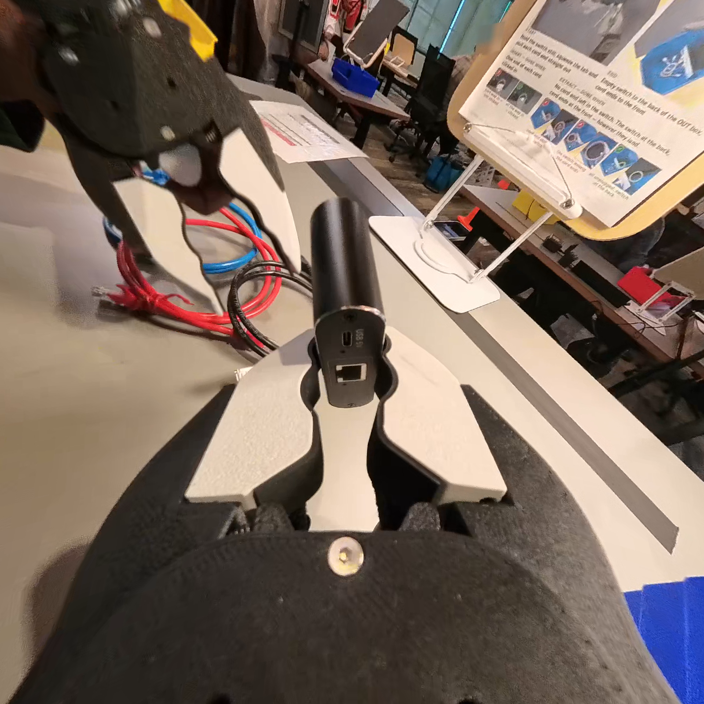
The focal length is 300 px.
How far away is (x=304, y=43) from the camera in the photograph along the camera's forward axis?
64.45 inches

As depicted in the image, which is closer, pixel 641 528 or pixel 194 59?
pixel 194 59

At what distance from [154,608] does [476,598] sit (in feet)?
0.16

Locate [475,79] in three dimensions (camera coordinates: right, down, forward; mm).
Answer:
(184, -406, 440)

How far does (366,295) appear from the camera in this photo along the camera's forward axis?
84mm

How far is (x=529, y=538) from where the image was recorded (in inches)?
2.20

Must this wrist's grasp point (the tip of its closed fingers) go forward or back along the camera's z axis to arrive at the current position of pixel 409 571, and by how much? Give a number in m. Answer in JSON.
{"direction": "back", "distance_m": 0.096}

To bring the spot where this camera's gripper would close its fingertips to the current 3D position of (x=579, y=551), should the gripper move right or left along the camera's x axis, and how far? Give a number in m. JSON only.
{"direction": "right", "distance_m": 0.043}

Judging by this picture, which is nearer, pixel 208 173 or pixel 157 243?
pixel 157 243

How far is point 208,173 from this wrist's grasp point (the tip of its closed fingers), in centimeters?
16.6

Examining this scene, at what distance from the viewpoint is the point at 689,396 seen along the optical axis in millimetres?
2082

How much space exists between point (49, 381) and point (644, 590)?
1.361 feet

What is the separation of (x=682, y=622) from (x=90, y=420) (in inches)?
14.45

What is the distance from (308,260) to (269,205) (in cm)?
16.9

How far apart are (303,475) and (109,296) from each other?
0.24 metres

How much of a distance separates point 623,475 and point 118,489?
0.50 m

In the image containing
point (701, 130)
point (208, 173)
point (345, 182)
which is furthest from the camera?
point (345, 182)

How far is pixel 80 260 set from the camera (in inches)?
9.70

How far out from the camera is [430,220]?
0.52 metres

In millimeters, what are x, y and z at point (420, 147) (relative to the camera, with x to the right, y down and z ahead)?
(983, -2938, 4245)

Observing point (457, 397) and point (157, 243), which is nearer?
point (457, 397)

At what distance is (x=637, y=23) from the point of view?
12.78 inches

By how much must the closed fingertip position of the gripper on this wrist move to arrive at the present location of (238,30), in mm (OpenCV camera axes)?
(-607, -1712, 1437)

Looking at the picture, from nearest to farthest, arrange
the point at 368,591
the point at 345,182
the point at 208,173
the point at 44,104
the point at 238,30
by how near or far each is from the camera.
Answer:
the point at 368,591 < the point at 44,104 < the point at 208,173 < the point at 345,182 < the point at 238,30

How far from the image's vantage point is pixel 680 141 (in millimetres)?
311

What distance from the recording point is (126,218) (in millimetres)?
169

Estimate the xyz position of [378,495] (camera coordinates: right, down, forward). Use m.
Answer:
(0.020, 0.107, 0.220)
